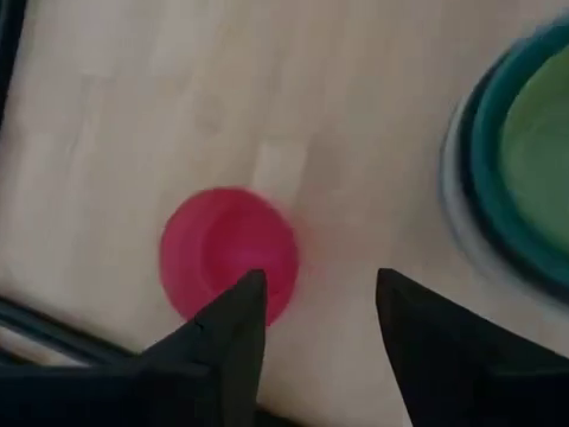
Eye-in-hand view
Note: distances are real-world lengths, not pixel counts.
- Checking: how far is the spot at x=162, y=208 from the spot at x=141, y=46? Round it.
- 16 centimetres
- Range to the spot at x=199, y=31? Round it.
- 36 centimetres
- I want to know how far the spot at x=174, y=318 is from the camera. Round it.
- 37 centimetres
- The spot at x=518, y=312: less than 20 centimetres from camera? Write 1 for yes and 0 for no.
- 0
